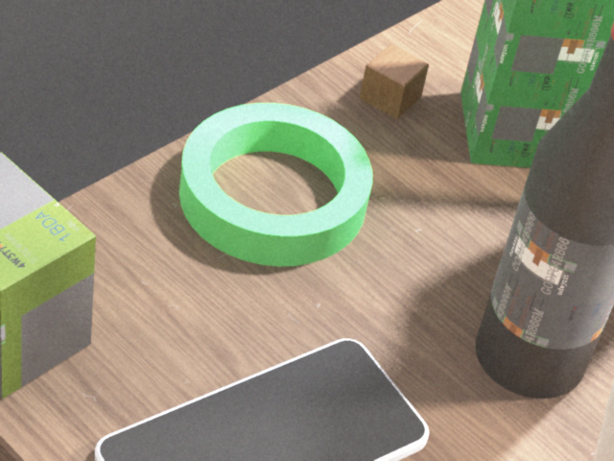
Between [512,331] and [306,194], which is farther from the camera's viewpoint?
[306,194]

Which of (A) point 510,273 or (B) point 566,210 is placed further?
(A) point 510,273

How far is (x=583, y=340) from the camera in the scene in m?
0.775

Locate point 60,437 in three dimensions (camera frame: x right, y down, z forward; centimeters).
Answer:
(-11.8, 9.9, 74.8)

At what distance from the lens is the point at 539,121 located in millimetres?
899

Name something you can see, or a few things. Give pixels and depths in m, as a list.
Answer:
- phone (285,417): 0.764 m
- cube (393,81): 0.924 m

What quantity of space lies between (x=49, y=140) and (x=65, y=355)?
1151 mm

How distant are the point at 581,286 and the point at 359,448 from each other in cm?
13.3

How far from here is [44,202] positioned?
74.3 centimetres

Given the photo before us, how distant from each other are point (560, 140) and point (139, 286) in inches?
9.60

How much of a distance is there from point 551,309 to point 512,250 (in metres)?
0.034

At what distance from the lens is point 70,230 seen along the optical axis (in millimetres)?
733

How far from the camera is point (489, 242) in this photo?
879 millimetres

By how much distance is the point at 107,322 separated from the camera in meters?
0.802

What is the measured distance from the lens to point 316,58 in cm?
207.6

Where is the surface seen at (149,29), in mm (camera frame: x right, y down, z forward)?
(-210, -268, 2073)

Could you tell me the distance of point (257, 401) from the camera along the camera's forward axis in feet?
2.520

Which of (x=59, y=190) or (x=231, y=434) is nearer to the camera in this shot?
(x=231, y=434)
